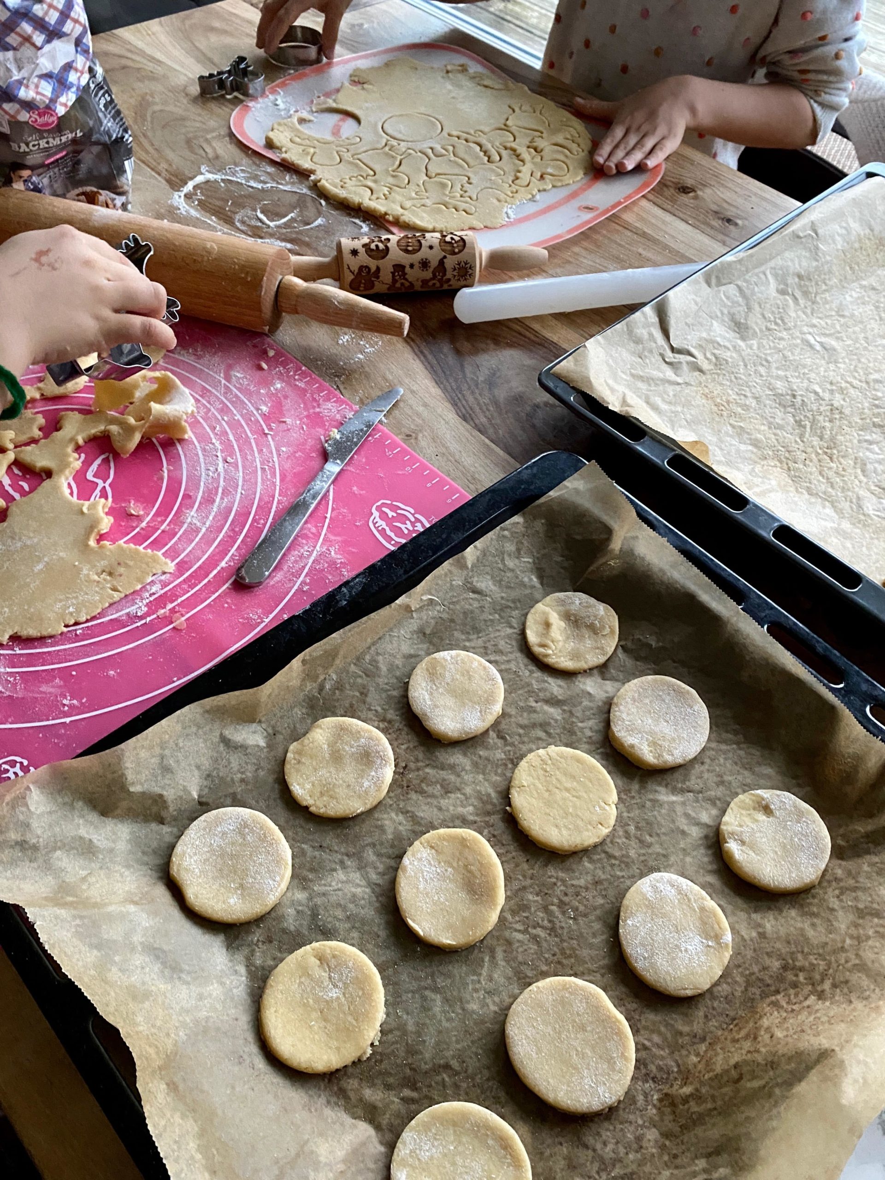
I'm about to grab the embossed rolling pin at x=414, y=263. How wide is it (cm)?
I'd estimate 5.0 centimeters.
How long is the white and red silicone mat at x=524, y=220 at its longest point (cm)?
That's around 35.8 centimeters.
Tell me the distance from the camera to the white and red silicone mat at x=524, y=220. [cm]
Depth: 108.9 centimeters.
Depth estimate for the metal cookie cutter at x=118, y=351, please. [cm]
86.8 centimeters.
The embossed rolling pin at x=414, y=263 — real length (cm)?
It's 21.4 centimeters long.
